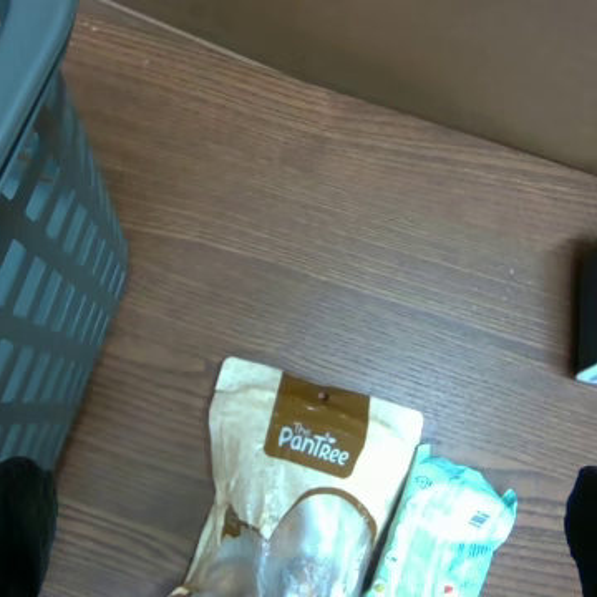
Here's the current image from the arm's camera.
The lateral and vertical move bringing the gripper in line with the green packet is 10.3 cm right and 23.0 cm down.
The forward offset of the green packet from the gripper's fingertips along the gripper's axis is 19.8 cm.
